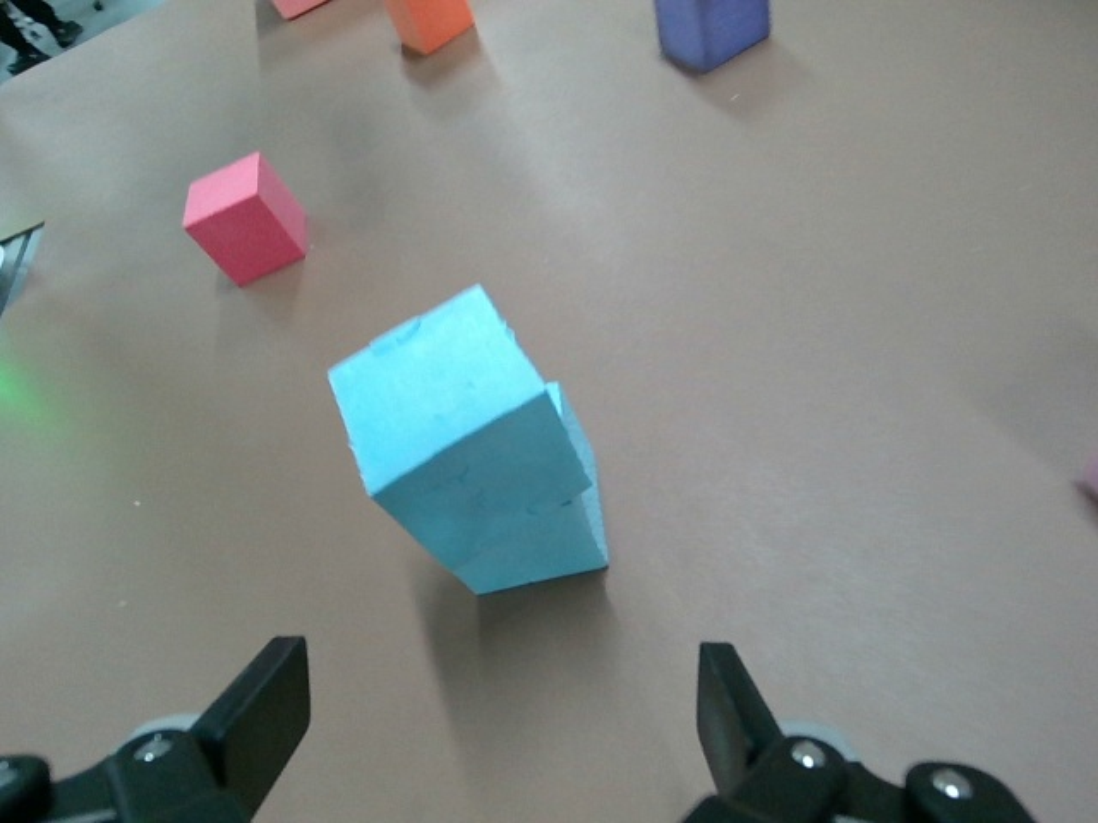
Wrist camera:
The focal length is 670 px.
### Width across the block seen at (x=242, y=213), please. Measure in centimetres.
8.2

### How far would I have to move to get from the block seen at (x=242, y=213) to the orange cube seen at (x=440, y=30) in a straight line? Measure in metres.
0.313

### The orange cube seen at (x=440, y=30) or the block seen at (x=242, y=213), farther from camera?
orange cube

